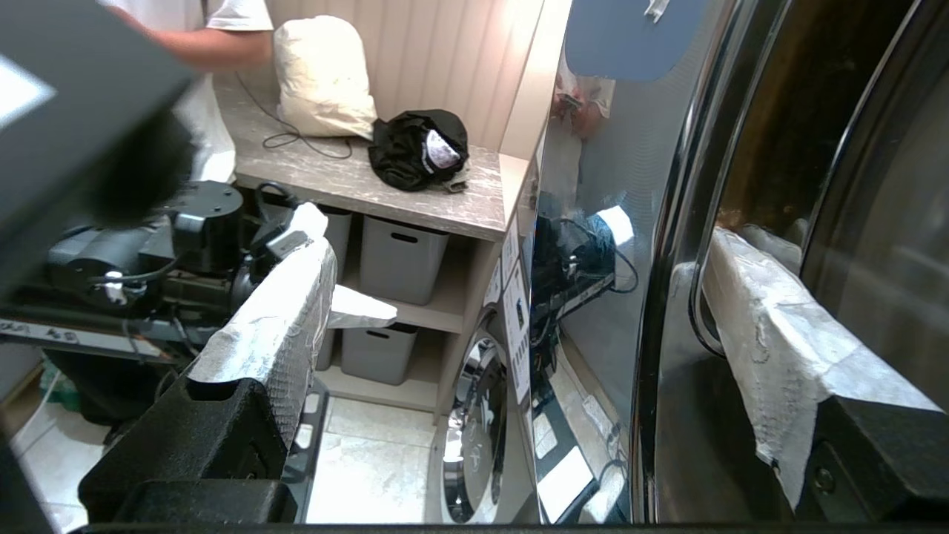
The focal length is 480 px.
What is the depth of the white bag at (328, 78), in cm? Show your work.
True span ≈ 23.5 cm
Endpoints: (279, 82), (367, 76)
Span in pixels = √((367 - 279)² + (82 - 76)²) = 88 px
Depth = focal length × true span / span in pixels = 480 × 23.5 / 88 = 128.2 cm
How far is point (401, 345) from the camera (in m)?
1.733
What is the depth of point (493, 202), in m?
1.333
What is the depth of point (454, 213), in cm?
125.1
